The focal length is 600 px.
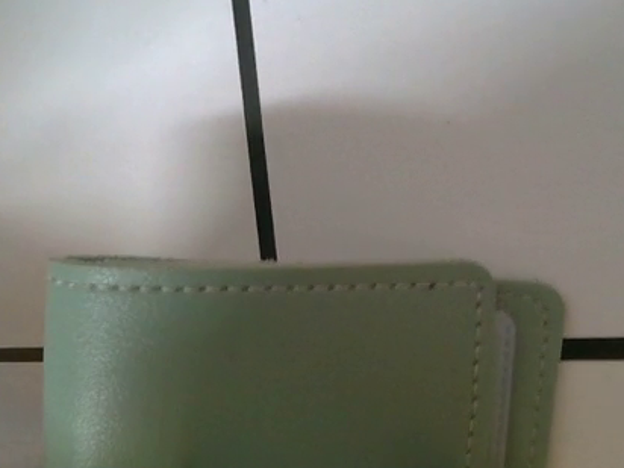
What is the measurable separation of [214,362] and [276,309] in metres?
0.01

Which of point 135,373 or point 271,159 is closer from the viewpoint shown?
point 135,373

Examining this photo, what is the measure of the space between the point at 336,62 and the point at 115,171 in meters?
0.06

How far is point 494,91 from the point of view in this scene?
0.10 m

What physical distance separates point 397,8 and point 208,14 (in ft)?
0.13

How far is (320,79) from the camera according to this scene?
4.57 inches

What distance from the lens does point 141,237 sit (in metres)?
0.14

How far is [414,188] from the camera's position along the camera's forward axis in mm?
109

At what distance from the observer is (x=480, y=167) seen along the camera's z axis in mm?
104

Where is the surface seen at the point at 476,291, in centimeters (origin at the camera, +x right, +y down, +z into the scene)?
(2.3, 0.8, 8.5)

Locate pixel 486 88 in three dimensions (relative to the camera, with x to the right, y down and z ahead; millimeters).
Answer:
(29, -24, 103)

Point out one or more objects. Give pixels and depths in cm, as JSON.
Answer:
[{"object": "closed card holder", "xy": [265, 376], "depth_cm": 8.6}]

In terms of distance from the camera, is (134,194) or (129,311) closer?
(129,311)

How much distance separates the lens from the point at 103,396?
0.09m

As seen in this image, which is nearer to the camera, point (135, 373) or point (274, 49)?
point (135, 373)

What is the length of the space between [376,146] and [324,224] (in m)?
0.02

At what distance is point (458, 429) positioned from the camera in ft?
0.28

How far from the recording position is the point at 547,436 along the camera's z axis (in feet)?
0.33
